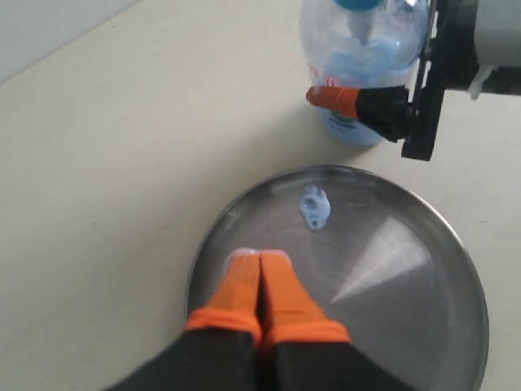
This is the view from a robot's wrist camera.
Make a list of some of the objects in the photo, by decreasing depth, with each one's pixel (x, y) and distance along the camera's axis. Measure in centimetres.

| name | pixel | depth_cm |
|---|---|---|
| small light blue object | [314, 205] | 40.0 |
| round gray metal tray | [384, 265] | 37.6 |
| clear plastic bottle | [354, 43] | 26.6 |

